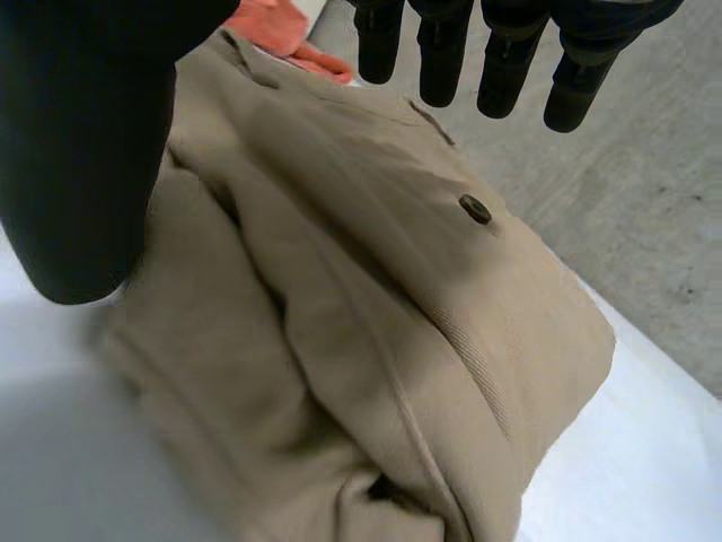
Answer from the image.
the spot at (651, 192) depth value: 58.1 centimeters
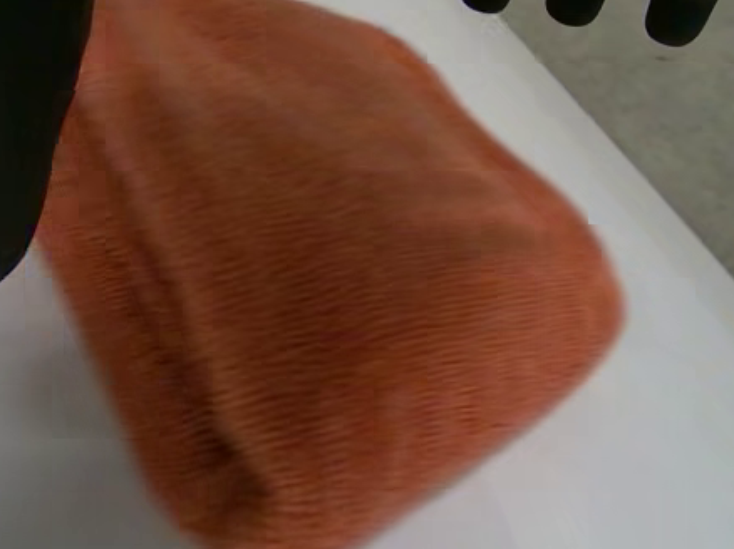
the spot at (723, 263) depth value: 66.3 centimeters
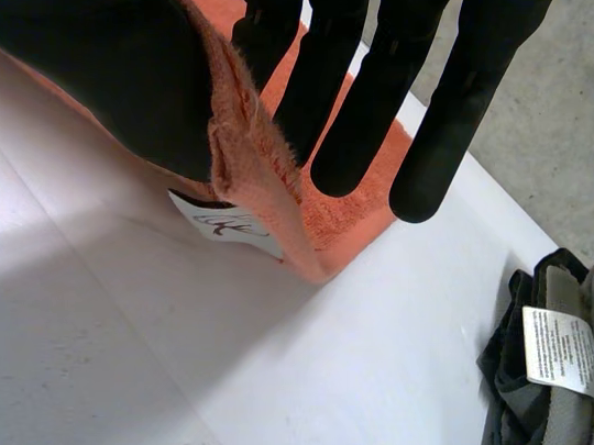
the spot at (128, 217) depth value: 17.4 centimeters
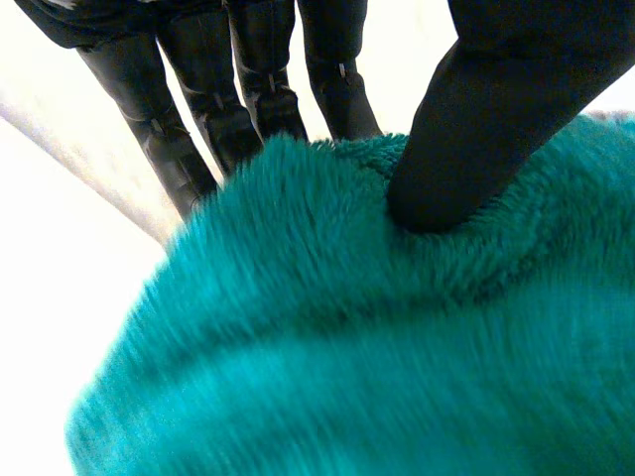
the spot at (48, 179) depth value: 44.8 centimeters
